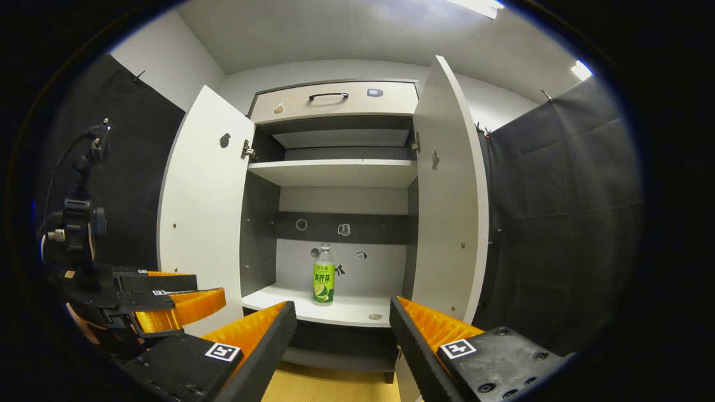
Let me know the depth of the spot at column 217, row 83. Roughly is fine. -> about 58 in
Is the spot at column 211, row 76 or the spot at column 286, row 262 the nearer one? -> the spot at column 286, row 262
camera to the spot at column 434, row 331 distance pls
Roughly is fine. -> about 3 in
If you stretched a string from the spot at column 286, row 262 straight to the spot at column 434, row 331, how long would it be? Roughly is fine. -> about 26 in
Could you check if the spot at column 497, row 137 is closer to the camera than 70 in? (yes/no) -> yes
Measure the spot at column 217, row 83 to the spot at column 391, row 211, straight line. Roughly is fine. -> about 93 in
Estimate depth: the spot at column 391, row 211. Roughly is fine. -> about 27 in
Could you tell me how far apart the spot at column 351, row 321 and the spot at column 497, row 137 really are? Roughly is fine. -> about 52 in
